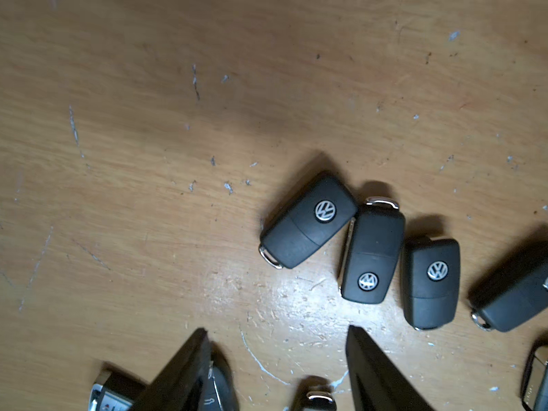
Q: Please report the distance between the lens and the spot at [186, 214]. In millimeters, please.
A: 160 millimeters.
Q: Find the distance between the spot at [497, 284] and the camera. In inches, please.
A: Roughly 6.3 inches.
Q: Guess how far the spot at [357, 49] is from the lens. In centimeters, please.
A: The depth is 13.2 centimeters.
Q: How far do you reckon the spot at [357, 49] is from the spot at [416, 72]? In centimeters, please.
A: About 3.7 centimeters, straight-line.
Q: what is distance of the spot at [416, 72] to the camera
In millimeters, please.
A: About 134 millimeters.
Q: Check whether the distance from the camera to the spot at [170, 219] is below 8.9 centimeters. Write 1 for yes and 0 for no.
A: 0
